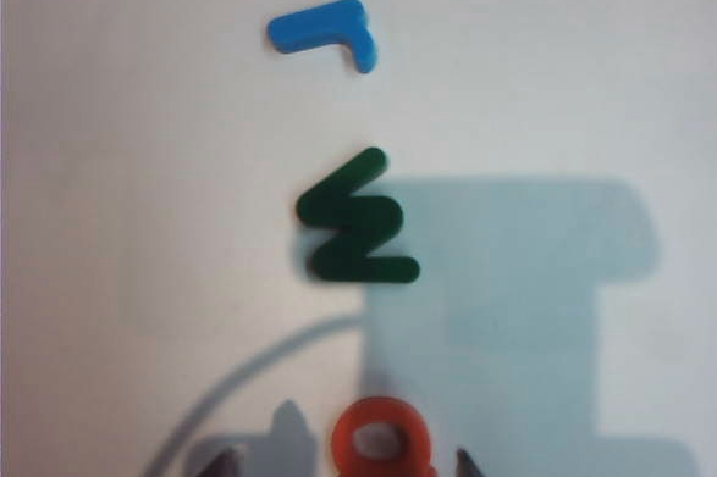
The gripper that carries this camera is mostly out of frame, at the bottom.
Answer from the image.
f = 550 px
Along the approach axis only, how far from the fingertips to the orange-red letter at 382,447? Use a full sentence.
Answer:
Moving straight along its axis, the tool tip reaches the level of the orange-red letter at 382,447 after 2.3 cm.
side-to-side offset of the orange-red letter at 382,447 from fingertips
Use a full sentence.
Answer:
The lateral move that lines the hand up with the orange-red letter at 382,447 is 0.5 cm to the right.
